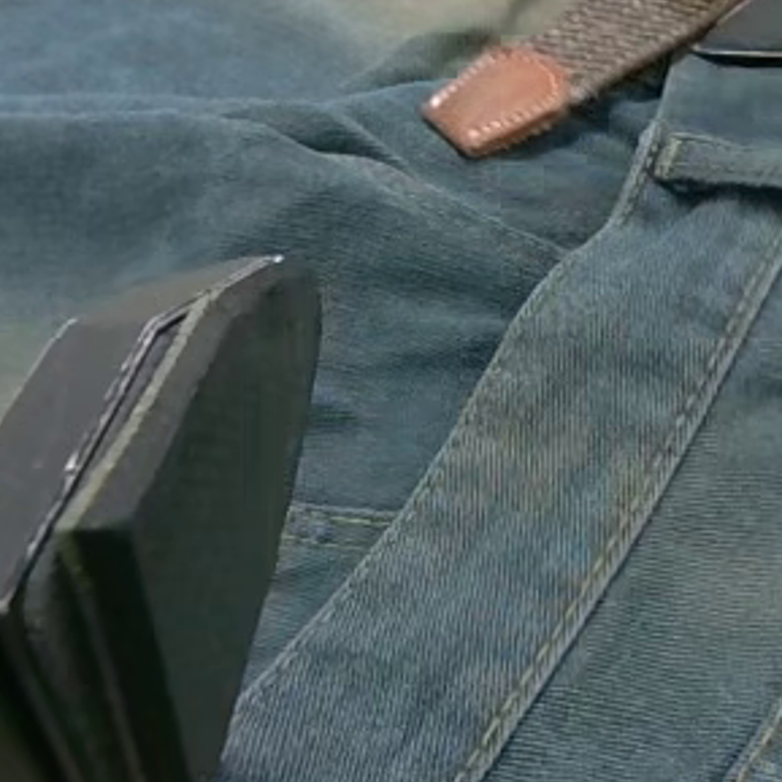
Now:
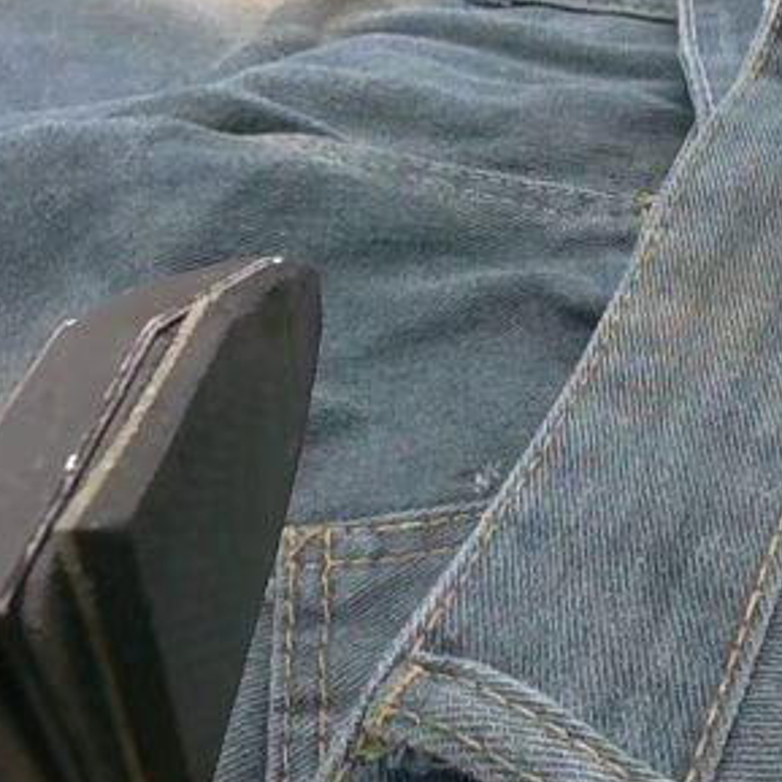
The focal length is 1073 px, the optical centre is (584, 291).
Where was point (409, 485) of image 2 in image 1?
[371, 487]
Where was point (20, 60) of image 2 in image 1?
[191, 45]
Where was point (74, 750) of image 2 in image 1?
on the gripper
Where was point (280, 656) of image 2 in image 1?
hidden
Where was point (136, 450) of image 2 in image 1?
on the gripper
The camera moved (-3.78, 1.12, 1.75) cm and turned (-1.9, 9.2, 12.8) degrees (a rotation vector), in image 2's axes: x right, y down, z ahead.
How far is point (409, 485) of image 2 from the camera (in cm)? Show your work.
In image 1: (371, 487)
Lens distortion: small
Corrected for the turn = (371, 487) rotated by (1.9, -9.2, -12.8) degrees = (236, 522)
Disparity in x = 236 - 409 = -173 px
Pixels from centre = 236 - 584 = -348 px
Depth = (focal length × move right - pixels from centre × move ahead) / disparity = (1073 × (-3.78) - (-348) × 1.75) / (-173) = (-4055.94 - (-609)) / (-173) = -3446.94 / (-173) = 19.9 cm
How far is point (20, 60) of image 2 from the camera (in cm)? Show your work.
In image 1: (191, 45)
Lens distortion: small
Corrected for the turn = (191, 45) rotated by (1.9, -9.2, -12.8) degrees = (-76, 108)
Disparity in x = -76 - 20 = -96 px
Pixels from centre = -76 - 584 = -660 px
Depth = (focal length × move right - pixels from centre × move ahead) / disparity = (1073 × (-3.78) - (-660) × 1.75) / (-96) = (-4055.94 - (-1155)) / (-96) = -2900.94 / (-96) = 30.2 cm
